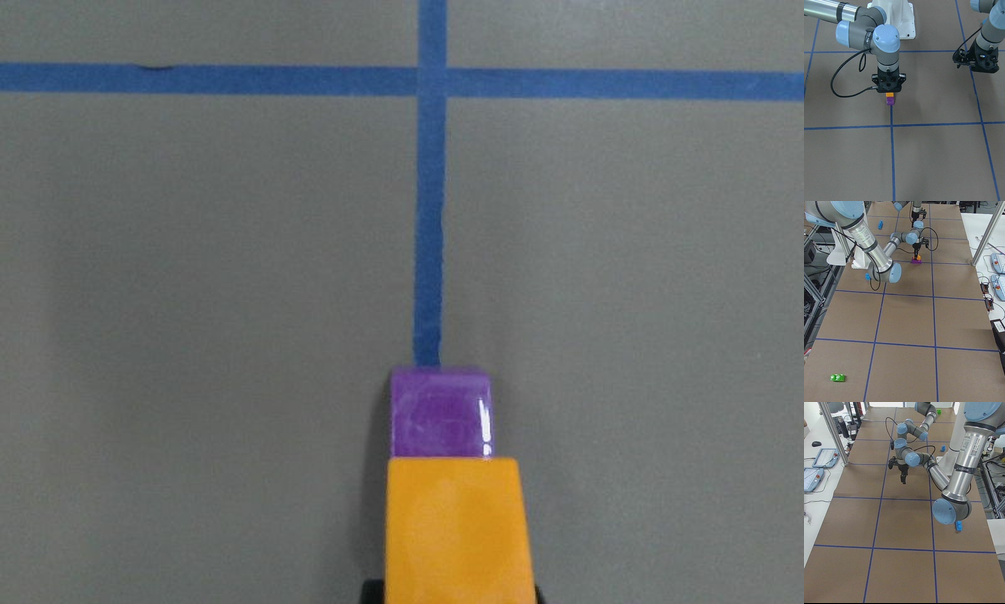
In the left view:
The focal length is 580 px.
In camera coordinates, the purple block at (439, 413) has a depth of 18 cm.
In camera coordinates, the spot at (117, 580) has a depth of 21 cm.
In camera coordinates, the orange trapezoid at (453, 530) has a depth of 14 cm.
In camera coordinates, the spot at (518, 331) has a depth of 20 cm.
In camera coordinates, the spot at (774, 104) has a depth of 20 cm.
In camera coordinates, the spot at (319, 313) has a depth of 20 cm.
